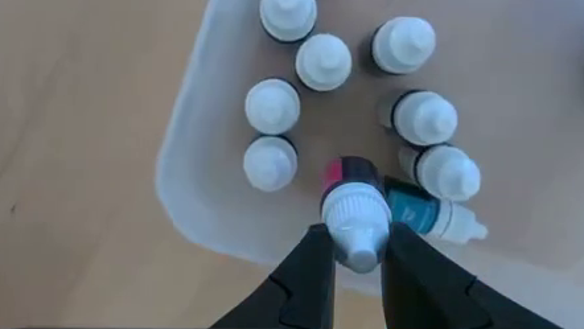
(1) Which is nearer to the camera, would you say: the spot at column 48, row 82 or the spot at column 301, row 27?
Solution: the spot at column 301, row 27
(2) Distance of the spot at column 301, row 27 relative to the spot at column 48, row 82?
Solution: 9.9 cm
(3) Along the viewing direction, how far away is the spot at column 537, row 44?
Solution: 16.6 cm
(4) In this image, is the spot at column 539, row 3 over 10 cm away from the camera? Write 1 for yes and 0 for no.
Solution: 1
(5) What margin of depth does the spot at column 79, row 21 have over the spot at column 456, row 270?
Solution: 8.3 cm
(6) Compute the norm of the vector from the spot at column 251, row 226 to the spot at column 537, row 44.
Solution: 13.5 cm
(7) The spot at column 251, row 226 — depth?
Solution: 17.4 cm
